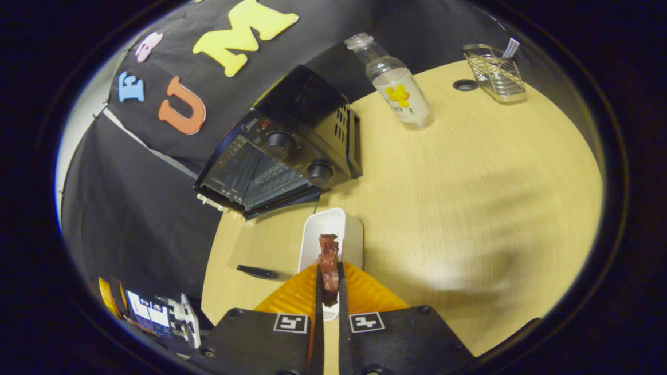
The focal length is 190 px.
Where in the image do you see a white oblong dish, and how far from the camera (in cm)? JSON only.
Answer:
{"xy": [333, 229], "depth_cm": 24.4}

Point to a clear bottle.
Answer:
(394, 85)

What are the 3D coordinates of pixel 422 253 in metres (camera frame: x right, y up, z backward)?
(0.099, -0.081, -0.175)

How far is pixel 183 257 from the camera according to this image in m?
0.81

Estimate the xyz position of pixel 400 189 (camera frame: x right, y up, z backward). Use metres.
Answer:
(0.093, -0.002, -0.244)

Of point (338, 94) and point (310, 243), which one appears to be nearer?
point (310, 243)

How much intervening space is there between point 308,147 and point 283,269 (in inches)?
9.81

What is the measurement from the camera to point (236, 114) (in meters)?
0.58

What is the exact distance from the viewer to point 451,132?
8.98 inches

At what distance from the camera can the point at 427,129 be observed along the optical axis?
26.6cm

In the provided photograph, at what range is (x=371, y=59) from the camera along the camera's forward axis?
7.25 inches

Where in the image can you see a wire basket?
(496, 71)

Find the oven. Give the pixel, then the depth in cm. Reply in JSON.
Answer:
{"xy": [279, 148], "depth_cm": 21.0}

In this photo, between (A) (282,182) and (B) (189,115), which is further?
(B) (189,115)

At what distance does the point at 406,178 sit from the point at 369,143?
0.13m

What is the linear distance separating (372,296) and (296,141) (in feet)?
0.66

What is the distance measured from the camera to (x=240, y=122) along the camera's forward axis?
19.1 cm

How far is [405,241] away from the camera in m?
0.20

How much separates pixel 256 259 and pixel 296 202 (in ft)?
0.63

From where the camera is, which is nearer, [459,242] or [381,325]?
[381,325]

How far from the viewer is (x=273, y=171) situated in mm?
424
